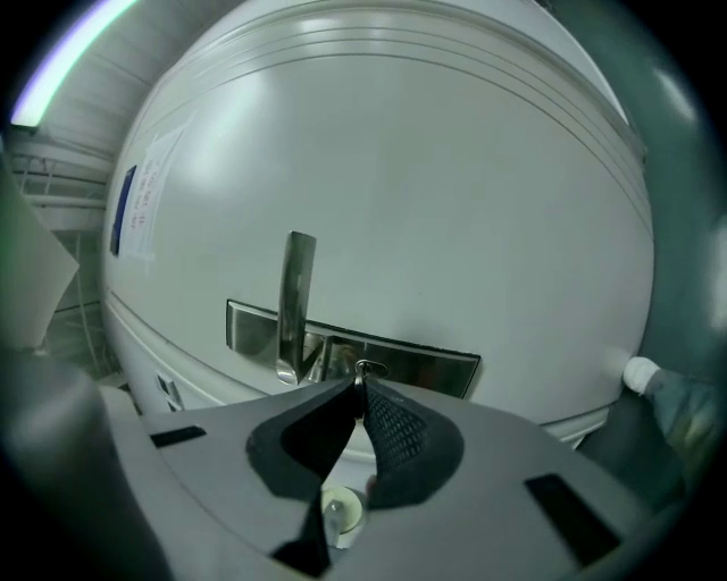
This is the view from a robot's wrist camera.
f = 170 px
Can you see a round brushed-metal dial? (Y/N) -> N
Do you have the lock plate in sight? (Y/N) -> Y
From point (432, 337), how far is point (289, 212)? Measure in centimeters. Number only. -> 21
